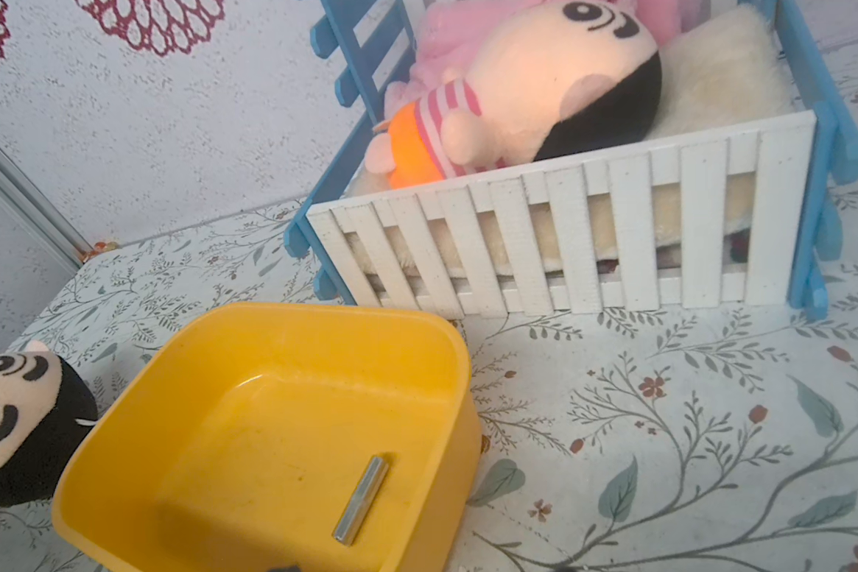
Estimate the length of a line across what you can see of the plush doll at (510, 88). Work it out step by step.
True size ~ 15.6 cm
Opposite edges: (399, 110), (659, 59)
Apparent size = sqrt((659 - 399)**2 + (110 - 59)**2) = 265 px
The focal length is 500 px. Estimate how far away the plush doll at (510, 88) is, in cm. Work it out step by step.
Depth = focal length * true size / apparent size = 500 * 15.6 / 265 = 29.4 cm
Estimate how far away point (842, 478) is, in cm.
20.8
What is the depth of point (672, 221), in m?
0.258
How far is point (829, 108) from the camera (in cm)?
20.9
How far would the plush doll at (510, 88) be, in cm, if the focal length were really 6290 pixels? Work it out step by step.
Depth = focal length * true size / apparent size = 6290 * 15.6 / 265 = 370.3 cm
